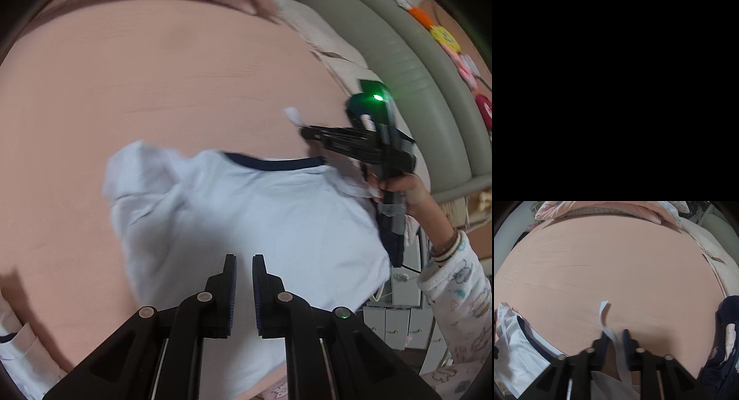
What distance is the pink bed sheet at [153, 91] from the camera at?
It's about 17.9cm away.

Of the white T-shirt at [261, 215] and point [153, 237], which is a longer way from the camera?
That would be the white T-shirt at [261, 215].

Estimate depth: point [372, 152].
Somewhere near 17.3cm.

depth from camera for point [118, 262]
13.5cm from the camera.

Estimate how far from the lens the navy collar at [271, 163] is.
About 20.9cm.

I need to know: is point [373, 210] over 20cm from the camera? (yes/no)
Yes.

How far into the scene is point [209, 147], counting from the camera?
It's 19.8cm away.

